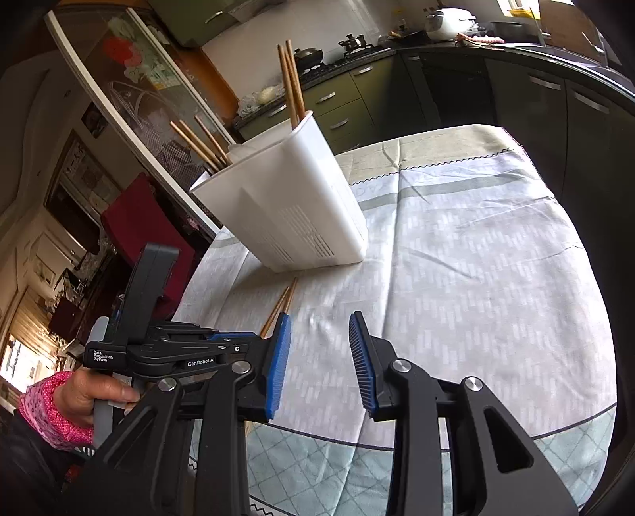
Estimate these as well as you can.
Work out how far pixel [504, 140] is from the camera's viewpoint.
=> 26.3cm
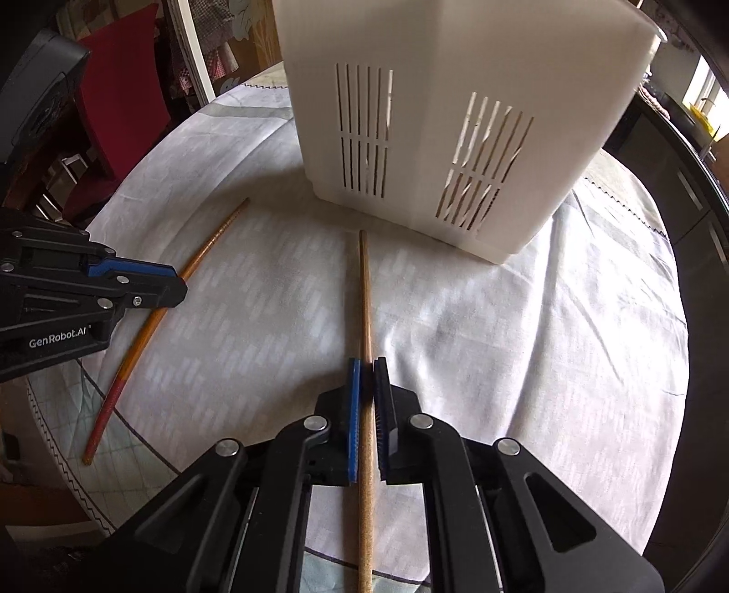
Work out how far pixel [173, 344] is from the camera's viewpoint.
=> 13.5cm
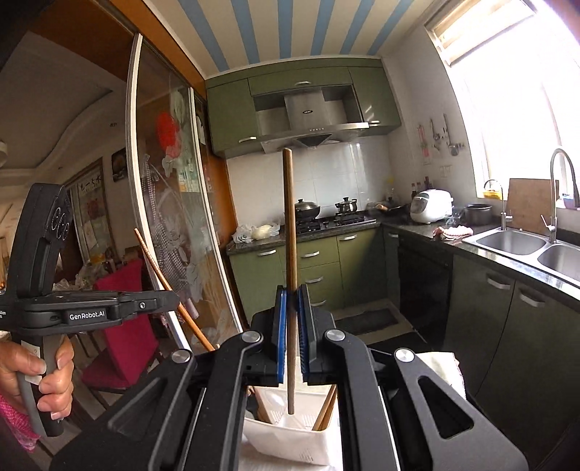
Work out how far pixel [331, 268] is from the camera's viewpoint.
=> 178.6cm
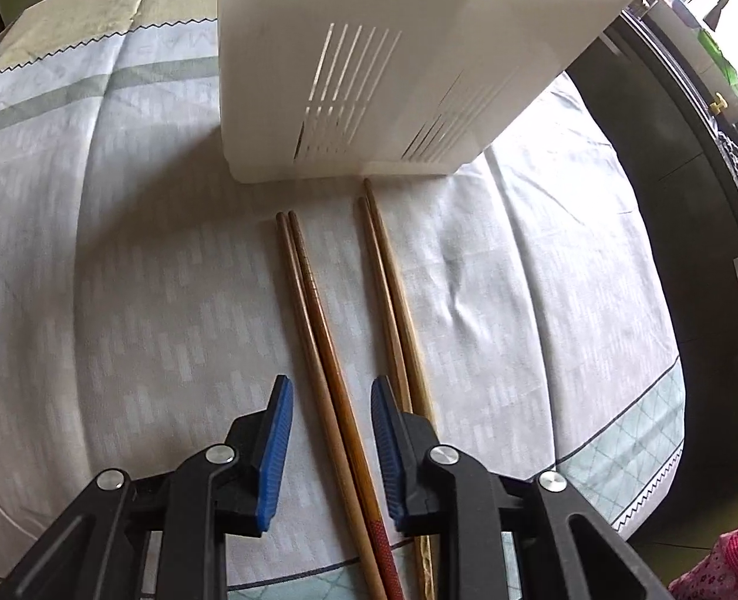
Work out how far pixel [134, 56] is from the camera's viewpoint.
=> 16.1cm
